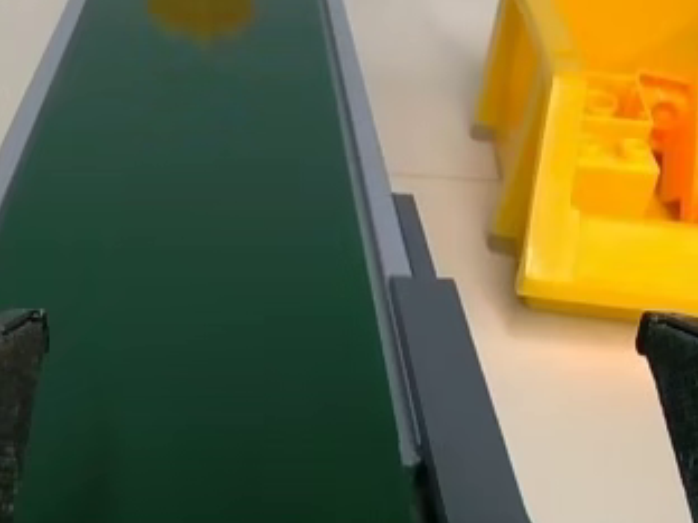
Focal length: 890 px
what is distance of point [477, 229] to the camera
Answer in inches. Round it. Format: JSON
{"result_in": 13}
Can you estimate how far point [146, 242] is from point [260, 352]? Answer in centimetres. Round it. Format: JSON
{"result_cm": 4}
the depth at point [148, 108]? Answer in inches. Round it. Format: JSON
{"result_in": 9}
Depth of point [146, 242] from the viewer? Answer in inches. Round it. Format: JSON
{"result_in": 7}
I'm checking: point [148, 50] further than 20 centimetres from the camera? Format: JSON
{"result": true}
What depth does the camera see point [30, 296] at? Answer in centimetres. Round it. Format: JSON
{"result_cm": 16}
